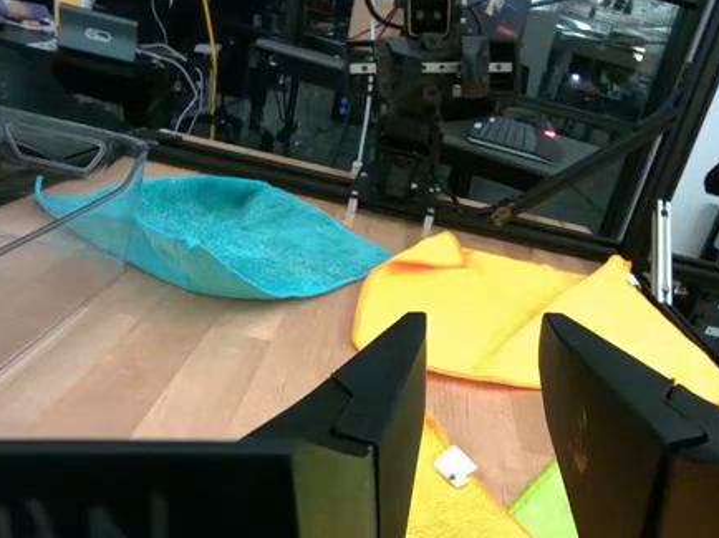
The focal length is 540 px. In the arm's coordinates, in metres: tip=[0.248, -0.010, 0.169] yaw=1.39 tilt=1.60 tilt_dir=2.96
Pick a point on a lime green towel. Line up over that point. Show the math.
Lime green towel: at (542, 513)
Going straight down, the gripper lands: below the picture
Offset right in the picture ≈ 0.097 m
Offset up in the picture ≈ 0.147 m
Picture right, in the arm's axes = (cos(yaw), sin(yaw)) = (cos(1.39), sin(1.39)) = (0.180, 0.984)
Picture up, in the arm's axes = (-sin(yaw), cos(yaw)) = (-0.984, 0.180)
Move = offset right × picture right + offset up × picture up = 0.097 × (0.180, 0.984) + 0.147 × (-0.984, 0.180) = (-0.127, 0.122) m
New position = tip + move = (0.248, -0.010) + (-0.127, 0.122) = (0.121, 0.112) m
Distance to move = √((-0.127)² + 0.122²) = 0.176 m
Lined up before the move (within 0.02 m)? 0.176 ≥ 0.02, so no
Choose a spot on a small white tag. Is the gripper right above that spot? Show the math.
Small white tag: at (454, 464)
Going straight down, the gripper lands: below the picture
Offset right in the picture ≈ 0.045 m
Offset up in the picture ≈ 0.172 m
Picture right, in the arm's axes = (cos(yaw), sin(yaw)) = (cos(1.39), sin(1.39)) = (0.180, 0.984)
Picture up, in the arm's axes = (-sin(yaw), cos(yaw)) = (-0.984, 0.180)
Move = offset right × picture right + offset up × picture up = 0.045 × (0.180, 0.984) + 0.172 × (-0.984, 0.180) = (-0.161, 0.075) m
New position = tip + move = (0.248, -0.010) + (-0.161, 0.075) = (0.087, 0.065) m
Distance to move = √((-0.161)² + 0.075²) = 0.178 m
Lined up (within 0.02 m)? 0.178 ≥ 0.02, so no
